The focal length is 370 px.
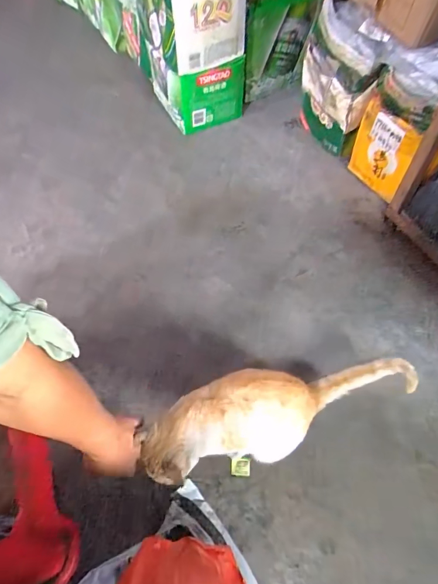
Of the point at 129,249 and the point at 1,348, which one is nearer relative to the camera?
the point at 1,348

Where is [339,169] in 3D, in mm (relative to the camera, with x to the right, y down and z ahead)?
(382, -389, 1172)

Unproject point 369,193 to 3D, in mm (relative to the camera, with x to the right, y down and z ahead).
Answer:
(446, -292, 1094)

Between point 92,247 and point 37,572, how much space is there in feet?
2.664

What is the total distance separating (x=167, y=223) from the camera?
110.1cm

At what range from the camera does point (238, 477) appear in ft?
2.348

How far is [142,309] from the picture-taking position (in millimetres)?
913

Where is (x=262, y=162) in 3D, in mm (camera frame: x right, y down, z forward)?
(145, -431, 1229)

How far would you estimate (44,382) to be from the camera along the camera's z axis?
0.983 ft

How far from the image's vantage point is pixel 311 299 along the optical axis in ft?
3.012

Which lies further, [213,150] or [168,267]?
[213,150]

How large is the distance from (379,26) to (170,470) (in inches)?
40.68

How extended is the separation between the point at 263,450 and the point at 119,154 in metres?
0.990

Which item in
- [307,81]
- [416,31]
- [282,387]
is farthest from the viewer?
[307,81]

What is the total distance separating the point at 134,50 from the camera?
1.278m

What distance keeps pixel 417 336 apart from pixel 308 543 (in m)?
0.491

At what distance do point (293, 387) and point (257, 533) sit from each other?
286 millimetres

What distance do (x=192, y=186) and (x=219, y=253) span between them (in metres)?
0.245

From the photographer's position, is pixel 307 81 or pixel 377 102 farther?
pixel 307 81

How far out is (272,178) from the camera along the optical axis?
116.2 centimetres

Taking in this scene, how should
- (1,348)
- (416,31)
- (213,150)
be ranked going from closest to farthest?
(1,348) → (416,31) → (213,150)

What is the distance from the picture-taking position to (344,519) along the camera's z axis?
68.7 centimetres

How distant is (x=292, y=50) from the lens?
1.246 metres
